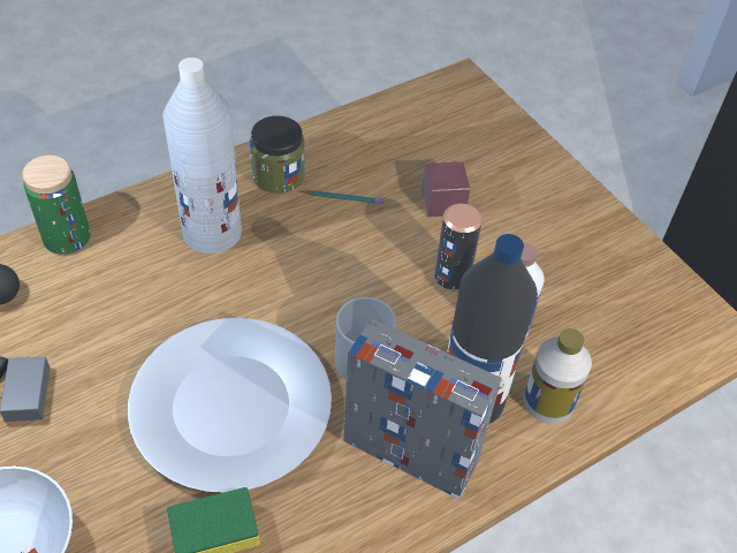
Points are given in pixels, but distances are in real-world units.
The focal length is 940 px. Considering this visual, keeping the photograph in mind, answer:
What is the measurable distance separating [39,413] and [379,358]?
0.458m

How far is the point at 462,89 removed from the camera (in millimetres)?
1638

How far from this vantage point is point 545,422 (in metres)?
1.223

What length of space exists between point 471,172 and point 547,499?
793mm

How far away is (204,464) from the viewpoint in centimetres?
115.4

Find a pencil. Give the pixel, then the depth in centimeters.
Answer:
(344, 196), 145.3 centimeters

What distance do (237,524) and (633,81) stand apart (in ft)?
7.082

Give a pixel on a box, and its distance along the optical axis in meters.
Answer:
[24,388], 1.190 meters

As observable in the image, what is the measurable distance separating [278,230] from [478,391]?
0.512 m

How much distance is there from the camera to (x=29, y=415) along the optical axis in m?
1.182

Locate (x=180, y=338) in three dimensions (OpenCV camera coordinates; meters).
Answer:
(-0.254, 0.083, 1.263)

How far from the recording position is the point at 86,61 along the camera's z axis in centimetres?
275.8

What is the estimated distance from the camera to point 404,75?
278.3 centimetres

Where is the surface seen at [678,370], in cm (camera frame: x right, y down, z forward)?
(42.6, 12.9, 128.5)

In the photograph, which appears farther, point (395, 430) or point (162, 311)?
point (162, 311)

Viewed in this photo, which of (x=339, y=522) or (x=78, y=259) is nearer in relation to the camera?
(x=339, y=522)

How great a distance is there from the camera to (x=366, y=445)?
46.05 inches

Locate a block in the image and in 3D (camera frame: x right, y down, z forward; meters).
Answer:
(445, 187), at (0.115, -0.134, 1.403)

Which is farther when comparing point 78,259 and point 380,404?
point 78,259

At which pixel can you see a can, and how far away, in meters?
(457, 244), 1.273 meters

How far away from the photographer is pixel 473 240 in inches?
50.13
